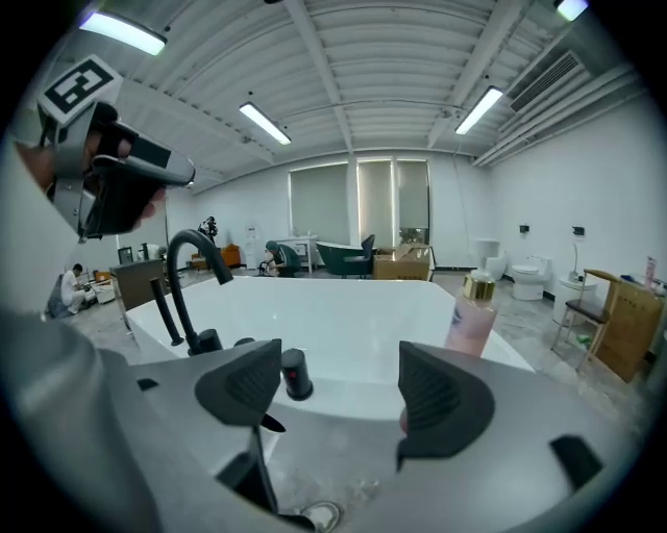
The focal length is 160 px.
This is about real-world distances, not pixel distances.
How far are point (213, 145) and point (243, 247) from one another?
2.93 m

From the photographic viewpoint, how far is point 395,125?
2.32 m

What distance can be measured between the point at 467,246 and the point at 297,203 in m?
4.39

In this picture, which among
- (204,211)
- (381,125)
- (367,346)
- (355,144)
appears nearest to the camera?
(367,346)

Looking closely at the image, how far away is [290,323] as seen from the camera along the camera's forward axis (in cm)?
91.5

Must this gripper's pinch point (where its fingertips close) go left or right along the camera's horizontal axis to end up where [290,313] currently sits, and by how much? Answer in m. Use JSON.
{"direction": "left", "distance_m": 0.281}

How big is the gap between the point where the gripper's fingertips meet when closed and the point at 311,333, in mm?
877

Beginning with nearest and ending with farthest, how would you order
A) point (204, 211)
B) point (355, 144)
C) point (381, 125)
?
point (381, 125)
point (355, 144)
point (204, 211)

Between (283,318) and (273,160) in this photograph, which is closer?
(283,318)

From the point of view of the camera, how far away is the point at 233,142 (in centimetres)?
217.3

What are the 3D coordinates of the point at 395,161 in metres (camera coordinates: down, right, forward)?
(-2.461, 1.340, 3.150)

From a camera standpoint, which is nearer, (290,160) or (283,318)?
(283,318)

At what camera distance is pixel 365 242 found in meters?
2.73

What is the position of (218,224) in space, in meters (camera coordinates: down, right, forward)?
(-1.472, -4.057, 4.521)

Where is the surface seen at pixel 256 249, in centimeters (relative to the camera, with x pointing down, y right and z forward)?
(-53.9, -238.4, 434.3)

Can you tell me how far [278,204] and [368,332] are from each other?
4.17 m

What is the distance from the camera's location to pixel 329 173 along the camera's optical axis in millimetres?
3612

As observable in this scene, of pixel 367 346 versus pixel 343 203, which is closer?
pixel 367 346

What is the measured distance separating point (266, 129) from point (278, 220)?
240.1cm

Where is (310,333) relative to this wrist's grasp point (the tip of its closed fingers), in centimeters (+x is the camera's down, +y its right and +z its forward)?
(34.5, -15.9, 79.4)

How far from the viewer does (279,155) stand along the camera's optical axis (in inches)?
133.65

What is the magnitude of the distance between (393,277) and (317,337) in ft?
5.26

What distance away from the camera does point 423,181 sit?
10.550 ft

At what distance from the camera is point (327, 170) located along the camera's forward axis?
11.820ft

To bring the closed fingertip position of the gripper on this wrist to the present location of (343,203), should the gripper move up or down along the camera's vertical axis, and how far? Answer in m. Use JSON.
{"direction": "up", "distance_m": 1.632}

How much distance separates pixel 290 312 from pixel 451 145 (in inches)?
170.65

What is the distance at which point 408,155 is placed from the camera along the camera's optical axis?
3.05m
